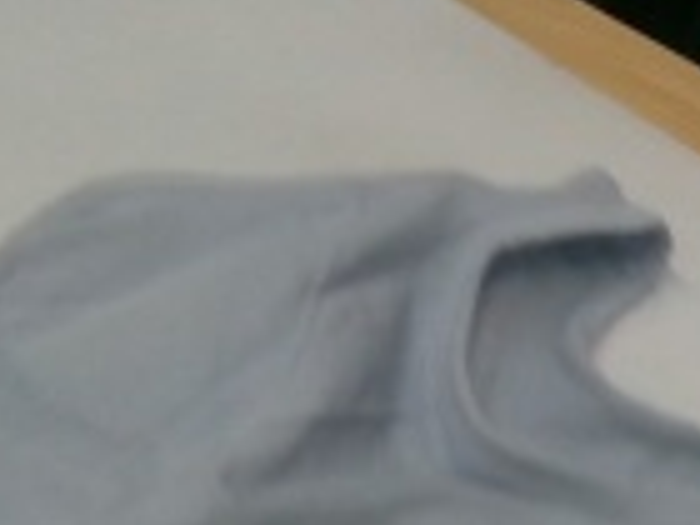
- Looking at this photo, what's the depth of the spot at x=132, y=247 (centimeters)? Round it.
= 33
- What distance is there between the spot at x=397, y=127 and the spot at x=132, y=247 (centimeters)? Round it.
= 18
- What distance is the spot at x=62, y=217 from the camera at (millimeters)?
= 345
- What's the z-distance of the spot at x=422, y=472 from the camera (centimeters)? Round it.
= 28
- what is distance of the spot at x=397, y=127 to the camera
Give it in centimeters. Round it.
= 48
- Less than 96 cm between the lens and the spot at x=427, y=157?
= Yep
